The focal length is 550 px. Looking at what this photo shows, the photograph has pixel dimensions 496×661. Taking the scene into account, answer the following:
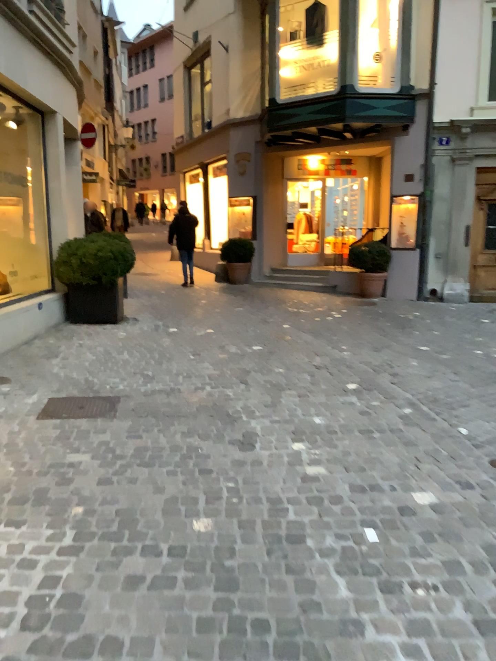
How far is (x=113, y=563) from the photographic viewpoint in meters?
2.10

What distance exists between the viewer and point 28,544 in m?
2.21

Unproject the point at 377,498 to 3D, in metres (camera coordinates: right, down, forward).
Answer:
(0.63, 0.85, 2.66)

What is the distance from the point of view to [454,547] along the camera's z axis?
2250mm

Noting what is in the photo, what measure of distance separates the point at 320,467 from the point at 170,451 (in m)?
0.85

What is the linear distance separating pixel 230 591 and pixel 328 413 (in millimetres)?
2054

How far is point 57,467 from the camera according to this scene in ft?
9.59

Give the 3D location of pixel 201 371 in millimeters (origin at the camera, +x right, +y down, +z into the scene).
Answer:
(-404, 432, 4898)

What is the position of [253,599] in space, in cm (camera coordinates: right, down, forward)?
(2, 96, 192)

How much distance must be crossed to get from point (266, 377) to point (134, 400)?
48.2 inches

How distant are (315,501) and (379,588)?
681 mm

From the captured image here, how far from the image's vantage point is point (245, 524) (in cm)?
242

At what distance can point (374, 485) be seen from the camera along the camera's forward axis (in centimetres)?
280

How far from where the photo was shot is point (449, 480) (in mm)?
2857

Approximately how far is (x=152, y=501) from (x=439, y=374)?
10.4ft

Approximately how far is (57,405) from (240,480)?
1723 millimetres

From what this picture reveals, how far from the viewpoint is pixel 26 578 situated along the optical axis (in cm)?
200

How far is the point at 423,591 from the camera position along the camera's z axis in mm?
1978
